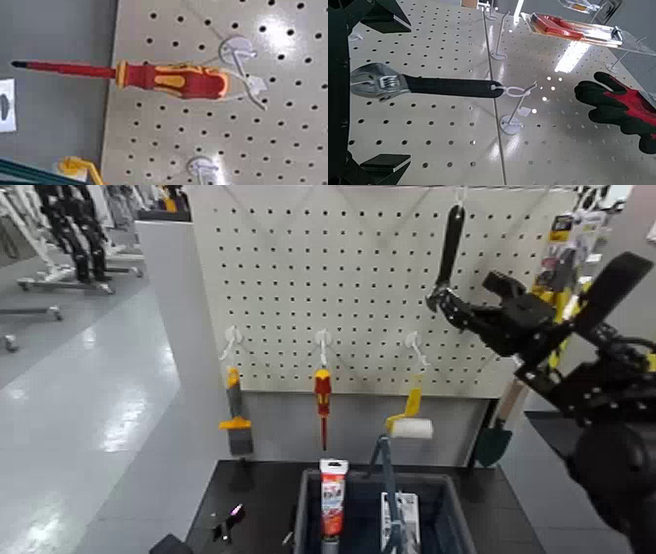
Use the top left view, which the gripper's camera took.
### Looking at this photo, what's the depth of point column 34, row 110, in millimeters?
474

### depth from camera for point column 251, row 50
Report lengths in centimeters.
40.2

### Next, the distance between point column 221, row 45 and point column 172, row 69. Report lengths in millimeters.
99

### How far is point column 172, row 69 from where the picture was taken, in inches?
12.6

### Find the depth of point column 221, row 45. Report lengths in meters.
0.398

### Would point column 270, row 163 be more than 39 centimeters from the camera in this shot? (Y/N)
Y

